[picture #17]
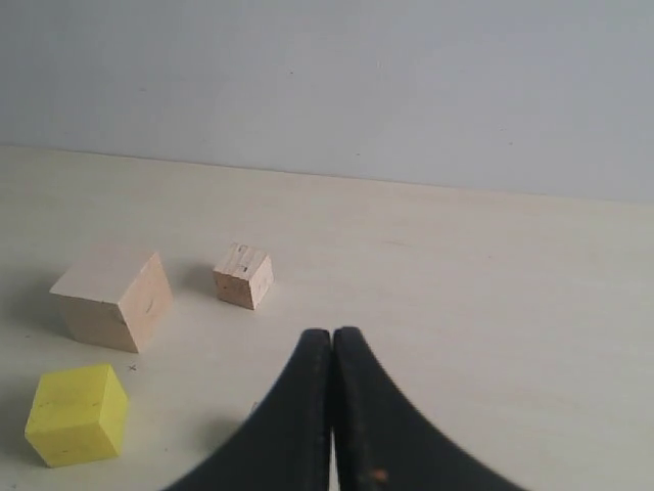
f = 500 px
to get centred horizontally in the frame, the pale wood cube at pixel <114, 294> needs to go right.
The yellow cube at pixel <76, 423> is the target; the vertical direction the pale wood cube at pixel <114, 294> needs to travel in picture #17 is down.
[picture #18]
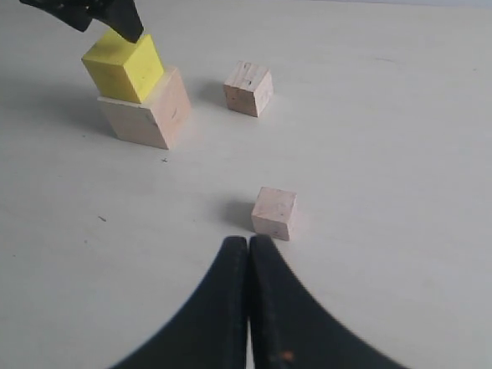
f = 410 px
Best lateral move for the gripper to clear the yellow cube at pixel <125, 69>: right.
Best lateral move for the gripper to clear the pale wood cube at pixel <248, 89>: left.
